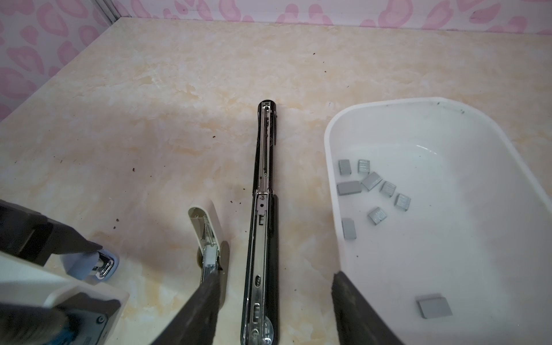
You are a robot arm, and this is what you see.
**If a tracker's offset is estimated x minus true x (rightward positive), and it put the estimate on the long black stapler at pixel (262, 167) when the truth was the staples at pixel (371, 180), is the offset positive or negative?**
Negative

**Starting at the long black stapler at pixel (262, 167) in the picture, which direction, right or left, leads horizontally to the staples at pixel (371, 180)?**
Right

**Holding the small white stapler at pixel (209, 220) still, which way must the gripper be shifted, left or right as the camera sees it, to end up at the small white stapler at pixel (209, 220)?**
Left

